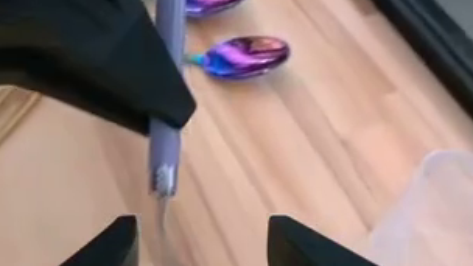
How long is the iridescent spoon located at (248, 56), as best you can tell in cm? approximately 7.5 cm
